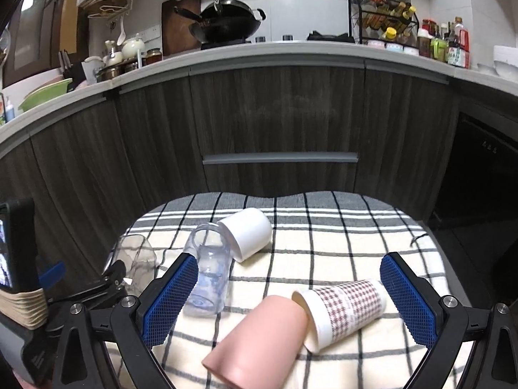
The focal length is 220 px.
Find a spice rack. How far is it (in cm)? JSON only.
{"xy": [387, 20], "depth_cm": 78.9}
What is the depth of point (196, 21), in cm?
61.3
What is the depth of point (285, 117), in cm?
71.2
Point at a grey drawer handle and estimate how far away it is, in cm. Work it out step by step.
Location: (280, 158)
Edge pixels: (203, 159), (358, 157)
Size in pixels = sqrt((358 - 203)^2 + (159 - 157)^2) = 155 px
Physical size ≈ 58.5 cm
Depth = focal length * physical size / size in pixels = 220 * 58.5 / 155 = 83.0 cm
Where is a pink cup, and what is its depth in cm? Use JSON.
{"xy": [257, 339], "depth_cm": 15.9}
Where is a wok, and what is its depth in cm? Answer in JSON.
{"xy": [228, 24], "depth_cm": 67.1}
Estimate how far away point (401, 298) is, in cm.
8.2
